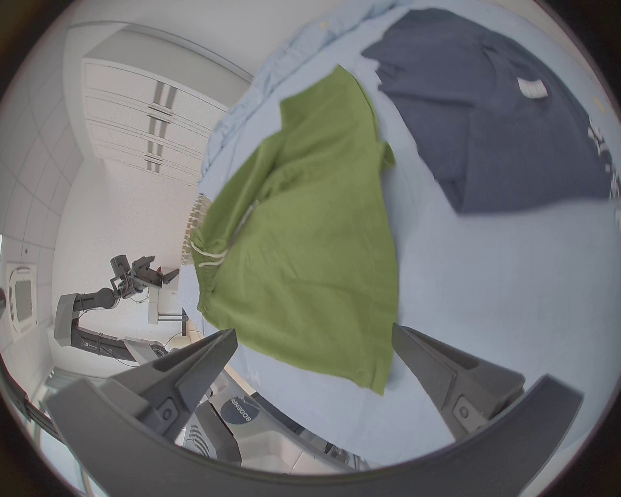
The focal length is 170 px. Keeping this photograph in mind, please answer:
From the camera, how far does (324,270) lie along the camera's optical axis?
0.18 m

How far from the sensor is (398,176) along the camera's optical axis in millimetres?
148

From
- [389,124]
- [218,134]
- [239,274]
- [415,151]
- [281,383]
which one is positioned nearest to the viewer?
[415,151]

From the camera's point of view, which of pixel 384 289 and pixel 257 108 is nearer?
pixel 384 289

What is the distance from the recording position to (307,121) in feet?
0.79

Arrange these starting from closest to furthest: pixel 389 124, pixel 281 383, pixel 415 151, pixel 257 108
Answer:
pixel 415 151
pixel 389 124
pixel 281 383
pixel 257 108

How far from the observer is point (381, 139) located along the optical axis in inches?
6.49

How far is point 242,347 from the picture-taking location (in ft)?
0.94

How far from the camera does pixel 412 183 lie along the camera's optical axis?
0.450 ft

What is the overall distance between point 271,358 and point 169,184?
2.75m

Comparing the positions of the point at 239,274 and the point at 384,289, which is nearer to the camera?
the point at 384,289

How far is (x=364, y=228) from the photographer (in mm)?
144

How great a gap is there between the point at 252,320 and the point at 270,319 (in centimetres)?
4.4

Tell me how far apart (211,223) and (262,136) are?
0.29 meters

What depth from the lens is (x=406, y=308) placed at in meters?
0.13

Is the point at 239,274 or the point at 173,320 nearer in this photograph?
the point at 239,274

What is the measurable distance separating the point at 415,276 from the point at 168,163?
2495mm

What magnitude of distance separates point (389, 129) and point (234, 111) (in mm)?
845

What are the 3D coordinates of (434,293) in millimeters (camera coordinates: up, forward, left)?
(-37, 113, -102)

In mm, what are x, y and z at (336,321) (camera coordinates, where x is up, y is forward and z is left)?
(-74, 162, -29)

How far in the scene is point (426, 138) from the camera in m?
0.12

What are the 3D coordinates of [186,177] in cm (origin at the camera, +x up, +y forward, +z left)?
(96.2, 184.5, 164.9)

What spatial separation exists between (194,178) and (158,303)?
7.646 ft
